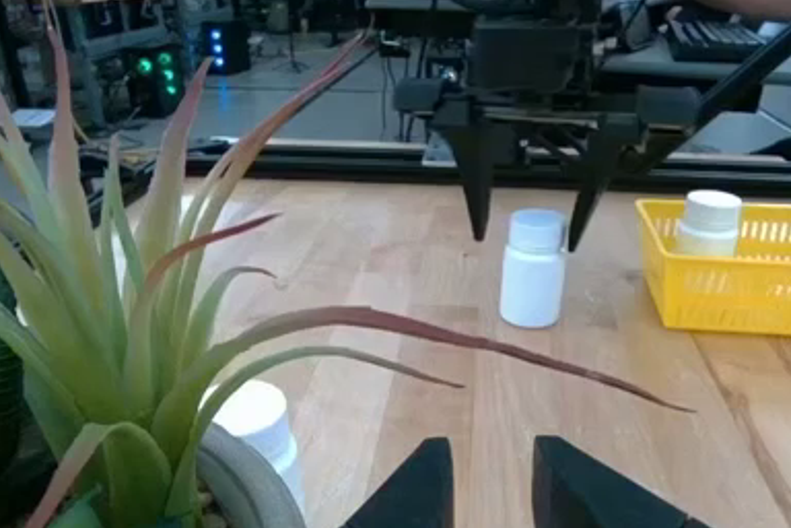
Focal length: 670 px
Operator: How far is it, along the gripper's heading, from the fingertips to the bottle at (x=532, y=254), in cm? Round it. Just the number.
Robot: 32
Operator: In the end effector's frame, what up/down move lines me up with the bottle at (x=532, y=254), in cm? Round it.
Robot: down by 4
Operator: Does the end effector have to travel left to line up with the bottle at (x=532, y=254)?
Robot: no
